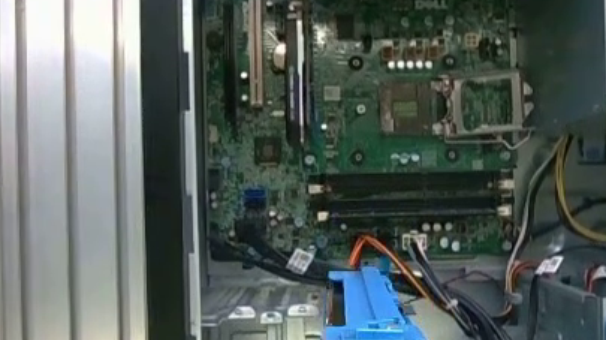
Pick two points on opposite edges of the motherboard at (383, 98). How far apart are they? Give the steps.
True size ≈ 24.8 cm
Edges: (205, 104), (525, 95)
Size in the image = √((525 - 205)² + (104 - 95)²) = 320 px
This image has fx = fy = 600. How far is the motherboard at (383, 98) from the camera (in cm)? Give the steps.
Depth = focal length · true size / size in the image = 600 · 24.8 / 320 = 46.5 cm
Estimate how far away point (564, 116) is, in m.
0.394
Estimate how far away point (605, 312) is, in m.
0.334
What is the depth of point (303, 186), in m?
0.470
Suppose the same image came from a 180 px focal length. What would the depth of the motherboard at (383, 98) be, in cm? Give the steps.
Depth = focal length · true size / size in the image = 180 · 24.8 / 320 = 13.9 cm
